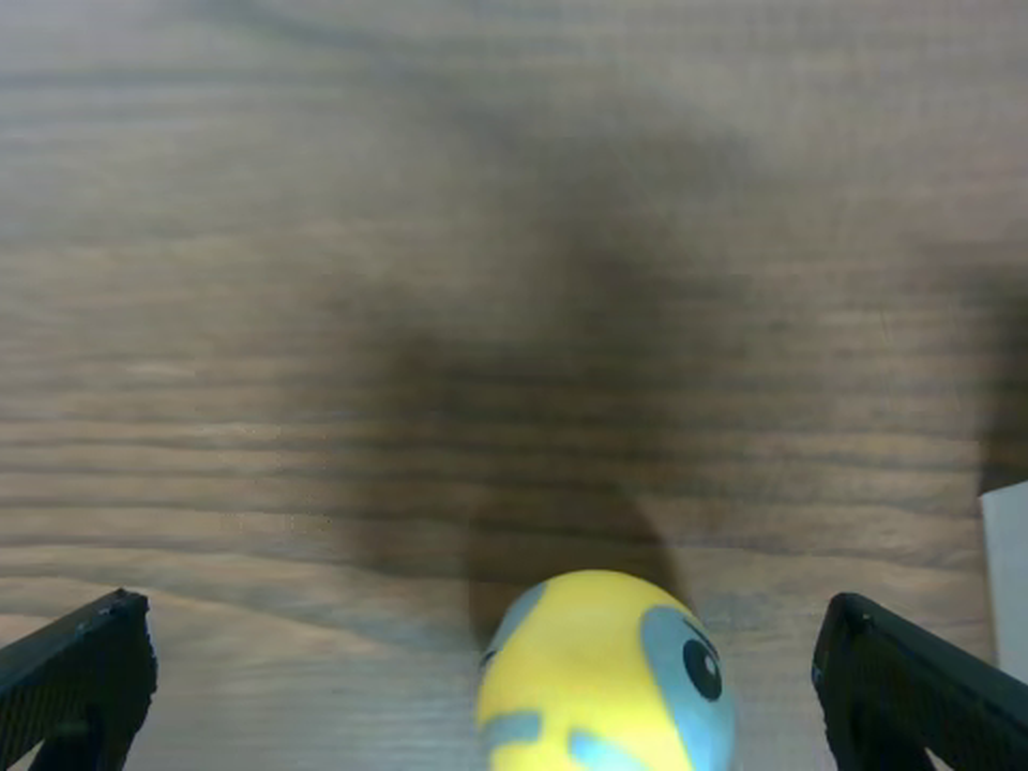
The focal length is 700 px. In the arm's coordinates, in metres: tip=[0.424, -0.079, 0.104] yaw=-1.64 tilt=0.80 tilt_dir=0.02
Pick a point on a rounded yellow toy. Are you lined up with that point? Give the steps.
Rounded yellow toy: pixel (605, 694)
Going straight down, the gripper lands at: (495, 634)
Error right in the picture ≈ 0.022 m
Error up in the picture ≈ -0.012 m
Picture right, in the arm's axes = (cos(yaw), sin(yaw)) = (cos(-1.64), sin(-1.64)) = (-0.069, -0.998)
Picture up, in the arm's axes = (-sin(yaw), cos(yaw)) = (0.998, -0.069)
Move = error right × picture right + error up × picture up = 0.022 × (-0.069, -0.998) + (-0.012) × (0.998, -0.069) = (-0.013, -0.021) m
New position = tip + move = (0.424, -0.079) + (-0.013, -0.021) = (0.411, -0.100) m
Length of the move = √((-0.013)² + (-0.021)²) = 0.025 m
Lined up (within 0.02 m)? 0.025 ≥ 0.02, so no
